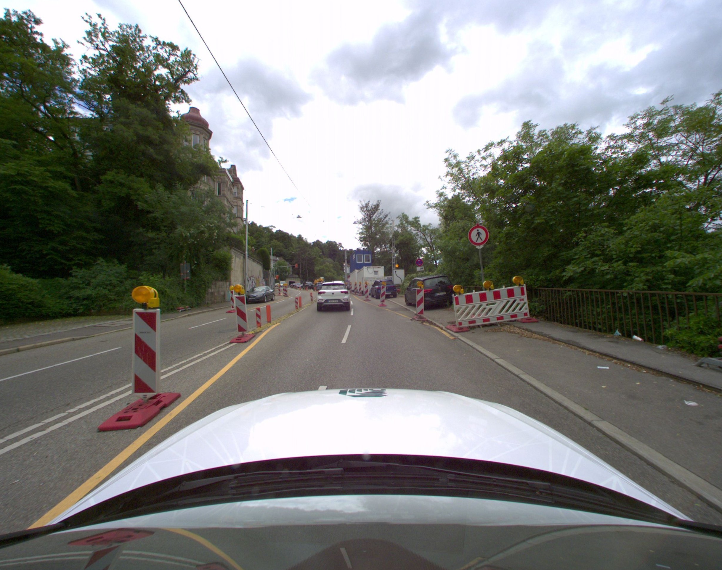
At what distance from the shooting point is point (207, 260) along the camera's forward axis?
25425mm

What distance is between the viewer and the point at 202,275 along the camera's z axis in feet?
67.1

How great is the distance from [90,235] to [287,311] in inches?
675

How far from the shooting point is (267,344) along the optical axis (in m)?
7.23

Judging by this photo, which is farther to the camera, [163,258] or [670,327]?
[163,258]

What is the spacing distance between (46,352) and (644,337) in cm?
1401

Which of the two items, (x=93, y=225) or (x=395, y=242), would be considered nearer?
(x=93, y=225)

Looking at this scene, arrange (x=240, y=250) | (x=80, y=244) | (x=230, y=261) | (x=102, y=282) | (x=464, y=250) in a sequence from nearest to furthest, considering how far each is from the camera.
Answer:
(x=464, y=250), (x=102, y=282), (x=80, y=244), (x=230, y=261), (x=240, y=250)

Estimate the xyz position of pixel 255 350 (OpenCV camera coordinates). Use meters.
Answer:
(-2.42, 1.48, 6.60)

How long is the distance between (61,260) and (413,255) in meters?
34.1

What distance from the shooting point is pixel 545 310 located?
8.59 metres

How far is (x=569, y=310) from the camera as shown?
7.72m

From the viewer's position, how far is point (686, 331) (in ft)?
15.0

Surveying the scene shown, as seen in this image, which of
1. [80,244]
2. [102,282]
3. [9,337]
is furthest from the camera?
[80,244]

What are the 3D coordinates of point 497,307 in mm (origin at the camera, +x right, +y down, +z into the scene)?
(5221, 868, 11058)

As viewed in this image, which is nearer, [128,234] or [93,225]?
[93,225]

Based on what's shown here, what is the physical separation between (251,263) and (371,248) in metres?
18.6

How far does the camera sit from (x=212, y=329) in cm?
1014

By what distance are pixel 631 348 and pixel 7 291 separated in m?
21.7

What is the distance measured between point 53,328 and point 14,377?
27.5 ft

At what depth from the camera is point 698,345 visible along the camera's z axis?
4366 mm

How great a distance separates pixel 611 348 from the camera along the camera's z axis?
5002mm

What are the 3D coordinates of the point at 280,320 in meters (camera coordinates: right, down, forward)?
(-3.27, 1.42, 11.75)
